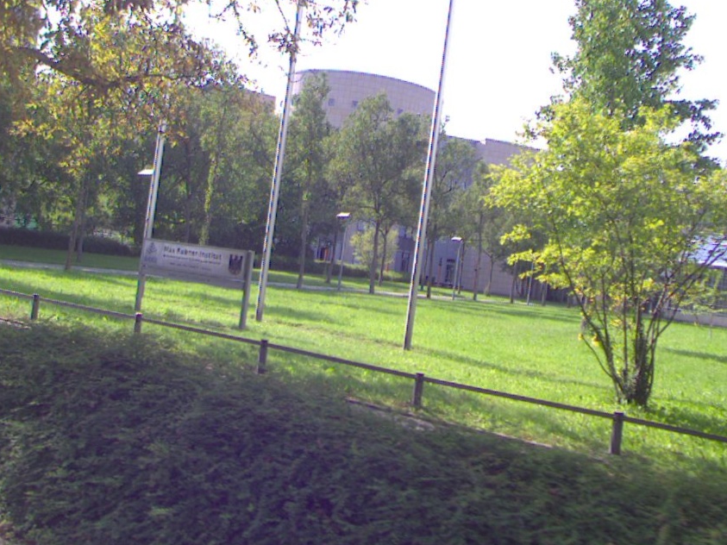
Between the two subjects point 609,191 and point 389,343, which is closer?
point 609,191

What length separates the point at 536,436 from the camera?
859 centimetres

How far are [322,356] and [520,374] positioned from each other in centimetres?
353

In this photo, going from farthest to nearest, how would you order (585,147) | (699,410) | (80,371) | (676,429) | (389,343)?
1. (389,343)
2. (699,410)
3. (585,147)
4. (676,429)
5. (80,371)

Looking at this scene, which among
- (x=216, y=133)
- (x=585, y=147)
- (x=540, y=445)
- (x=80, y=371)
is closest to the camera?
(x=80, y=371)

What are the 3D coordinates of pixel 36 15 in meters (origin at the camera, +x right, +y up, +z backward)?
(-2.89, 2.18, -7.35)

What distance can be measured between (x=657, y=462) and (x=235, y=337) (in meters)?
6.93

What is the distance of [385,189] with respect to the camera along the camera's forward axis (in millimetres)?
40132

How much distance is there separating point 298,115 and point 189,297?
15.6 meters

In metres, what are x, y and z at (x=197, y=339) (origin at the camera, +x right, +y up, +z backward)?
(-2.36, -0.91, -11.91)

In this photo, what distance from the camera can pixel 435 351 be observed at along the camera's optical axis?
15.2 metres

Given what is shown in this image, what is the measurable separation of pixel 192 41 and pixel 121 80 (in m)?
5.30

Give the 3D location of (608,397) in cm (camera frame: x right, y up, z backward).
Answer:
(318, -159, -1137)

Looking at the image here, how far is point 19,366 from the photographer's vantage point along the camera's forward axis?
5.55 meters

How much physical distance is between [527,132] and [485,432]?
4.58 meters

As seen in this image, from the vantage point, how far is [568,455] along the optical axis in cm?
817

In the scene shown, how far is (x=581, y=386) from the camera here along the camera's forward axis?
13.0m

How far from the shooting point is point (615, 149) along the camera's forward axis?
12.1 meters

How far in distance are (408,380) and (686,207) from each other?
4.05 m

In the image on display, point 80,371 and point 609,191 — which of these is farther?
point 609,191

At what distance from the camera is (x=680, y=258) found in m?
11.7

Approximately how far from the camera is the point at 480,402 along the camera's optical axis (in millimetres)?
10257

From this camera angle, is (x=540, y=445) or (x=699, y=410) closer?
(x=540, y=445)
